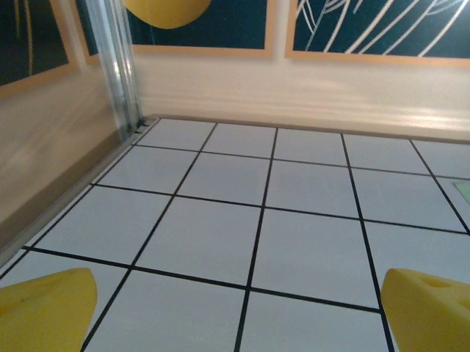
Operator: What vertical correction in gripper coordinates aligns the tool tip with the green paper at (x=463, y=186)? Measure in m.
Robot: 0.087 m down.
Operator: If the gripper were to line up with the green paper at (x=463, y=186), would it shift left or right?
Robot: Right.
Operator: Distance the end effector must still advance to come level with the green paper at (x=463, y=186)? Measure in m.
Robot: 0.230 m.
